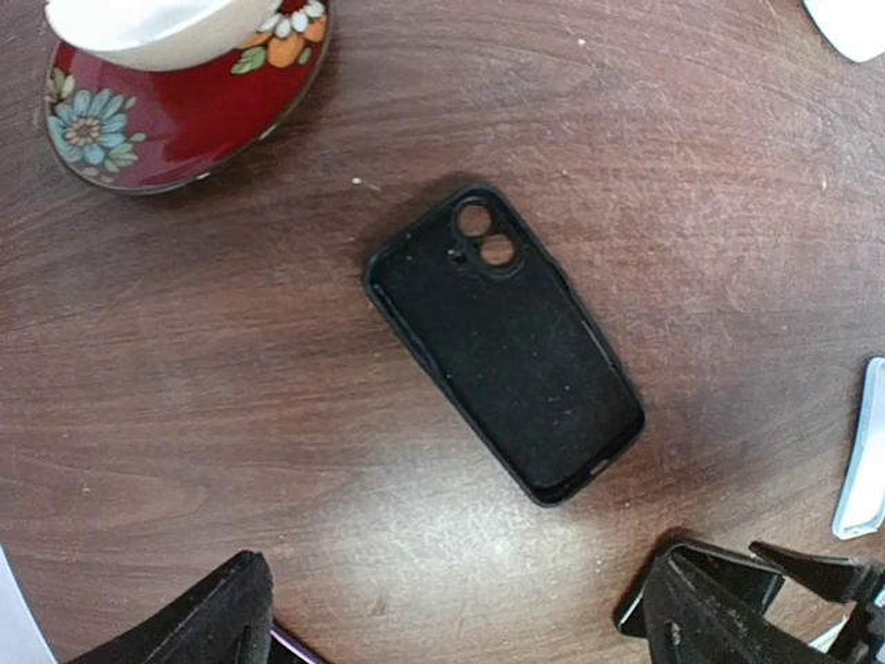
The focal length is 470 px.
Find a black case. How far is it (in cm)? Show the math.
Location: (508, 342)
Endpoints: (447, 395), (576, 295)
Size in the image = √((576 - 447)² + (395 - 295)²) = 163 px
Physical size ≈ 7.8 cm
Distance from the camera = focal length × physical size / size in the image = 470 × 7.8 / 163 = 22.5 cm
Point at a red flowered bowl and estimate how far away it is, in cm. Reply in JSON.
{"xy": [136, 132], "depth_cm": 17.2}
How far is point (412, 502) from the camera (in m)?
0.219
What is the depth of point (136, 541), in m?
0.199
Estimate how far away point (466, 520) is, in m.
0.225
